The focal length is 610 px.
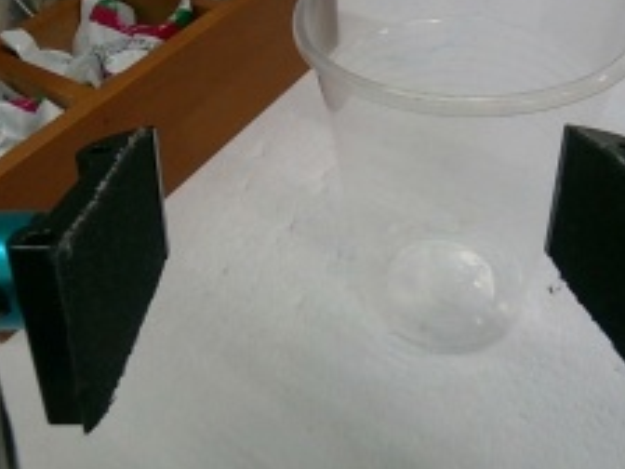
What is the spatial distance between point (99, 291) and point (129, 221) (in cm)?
1.4

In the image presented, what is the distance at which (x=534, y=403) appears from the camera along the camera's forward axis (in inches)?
6.35

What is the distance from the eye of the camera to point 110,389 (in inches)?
3.41

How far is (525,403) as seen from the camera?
16.1 centimetres

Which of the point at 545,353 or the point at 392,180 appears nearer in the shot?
the point at 392,180

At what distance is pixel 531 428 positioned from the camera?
0.157 metres

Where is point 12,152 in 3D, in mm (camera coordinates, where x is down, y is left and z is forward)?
(-23, 85, 169)

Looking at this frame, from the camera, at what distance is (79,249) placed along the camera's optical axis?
7.7 cm

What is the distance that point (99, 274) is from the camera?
0.083 m

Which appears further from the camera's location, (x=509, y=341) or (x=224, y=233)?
(x=224, y=233)

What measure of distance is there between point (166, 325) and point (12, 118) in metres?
0.081

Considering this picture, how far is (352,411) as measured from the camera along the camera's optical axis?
0.164 m

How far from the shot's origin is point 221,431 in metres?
0.164

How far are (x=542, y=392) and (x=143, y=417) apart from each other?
0.108 m

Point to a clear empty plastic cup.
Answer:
(467, 118)

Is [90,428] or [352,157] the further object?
[352,157]

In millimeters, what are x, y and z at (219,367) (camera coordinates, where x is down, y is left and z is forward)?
(38, 27, 177)

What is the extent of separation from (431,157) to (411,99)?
0.015 metres
